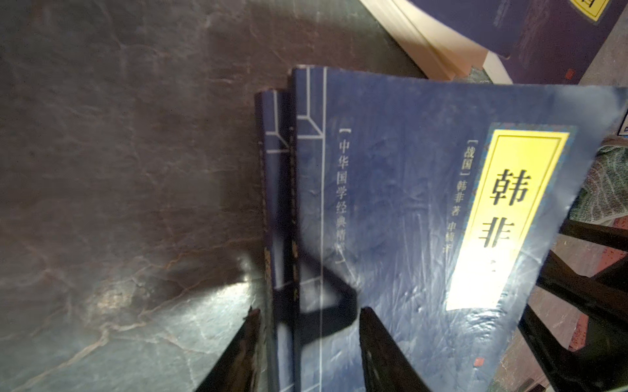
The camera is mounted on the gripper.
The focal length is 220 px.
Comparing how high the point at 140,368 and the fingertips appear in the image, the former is lower.
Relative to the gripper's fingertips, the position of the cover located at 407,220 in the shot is higher.
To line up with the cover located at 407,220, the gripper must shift right.
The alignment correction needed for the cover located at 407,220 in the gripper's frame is 43 millimeters to the right and 33 millimeters up.
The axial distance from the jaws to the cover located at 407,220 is 22 millimeters.
